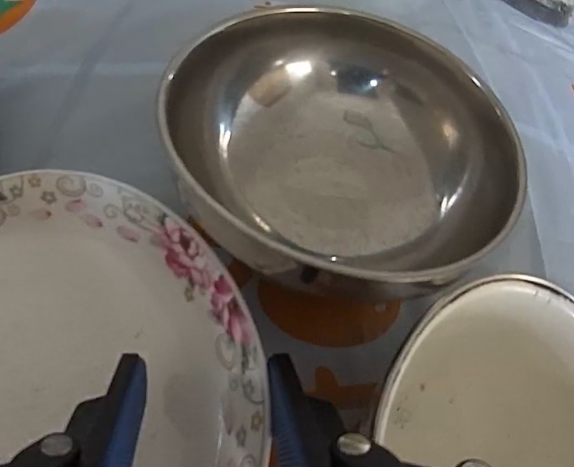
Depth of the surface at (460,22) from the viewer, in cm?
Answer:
The surface at (460,22) appears at a camera distance of 29.7 centimeters.
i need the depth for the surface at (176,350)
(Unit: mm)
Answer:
Measured from the camera, the surface at (176,350) is 133 millimeters away.
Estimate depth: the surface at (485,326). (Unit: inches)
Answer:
From the viewpoint of this photo, the surface at (485,326) is 4.7 inches away.
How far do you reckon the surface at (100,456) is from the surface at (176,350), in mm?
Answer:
The estimated distance from the surface at (176,350) to the surface at (100,456) is 69 millimeters.
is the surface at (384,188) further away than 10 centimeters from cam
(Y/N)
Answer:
Y.
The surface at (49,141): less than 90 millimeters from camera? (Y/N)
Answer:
N.
